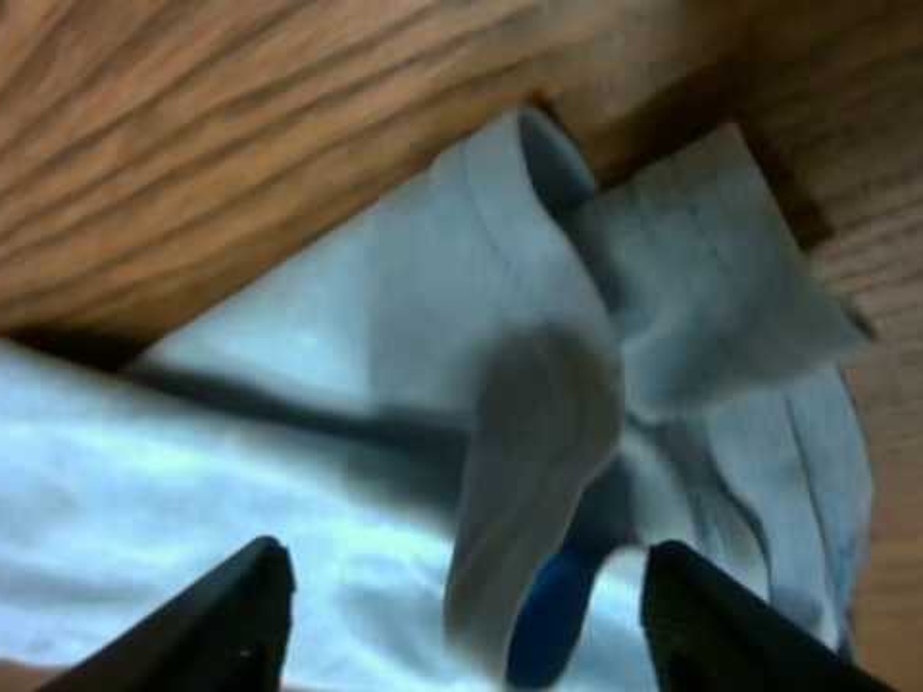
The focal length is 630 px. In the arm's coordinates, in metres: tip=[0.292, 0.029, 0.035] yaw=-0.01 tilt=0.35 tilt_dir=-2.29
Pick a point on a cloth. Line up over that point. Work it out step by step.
Cloth: at (516, 391)
Where the gripper would land: (498, 448)
Error right in the image: about 0.002 m
Error up in the image: about 0.010 m
Image right, in the arm's axes = (cos(yaw), sin(yaw)) = (cos(-0.01), sin(-0.01)) = (1.000, -0.010)
Image up, in the arm's axes = (-sin(yaw), cos(yaw)) = (0.010, 1.000)
Move = error right * image right + error up * image up = 0.002 * (1.000, -0.010) + 0.010 * (0.010, 1.000) = (0.002, 0.010) m
New position = tip + move = (0.292, 0.029) + (0.002, 0.010) = (0.294, 0.039) m
Length of the move = sqrt(0.002^2 + 0.010^2) = 0.010 m
Lined up before moving (within 0.02 m)? 0.010 < 0.02, so yes
